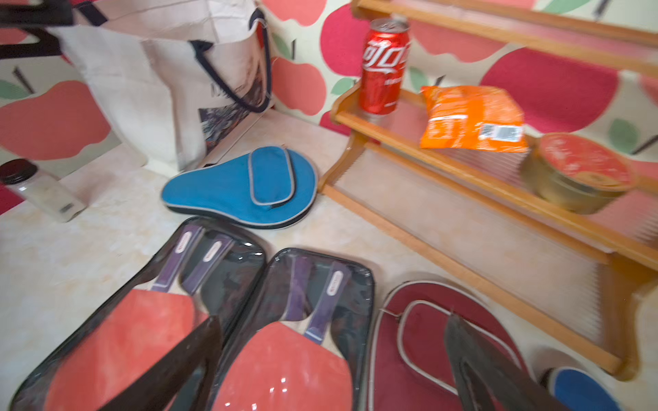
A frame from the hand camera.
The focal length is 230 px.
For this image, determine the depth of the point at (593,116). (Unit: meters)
I'd say 0.383m.
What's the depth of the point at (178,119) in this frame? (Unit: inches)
That's 15.9in.
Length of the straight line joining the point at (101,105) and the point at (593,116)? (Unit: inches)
It's about 32.7in.
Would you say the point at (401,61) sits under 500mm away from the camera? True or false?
True.
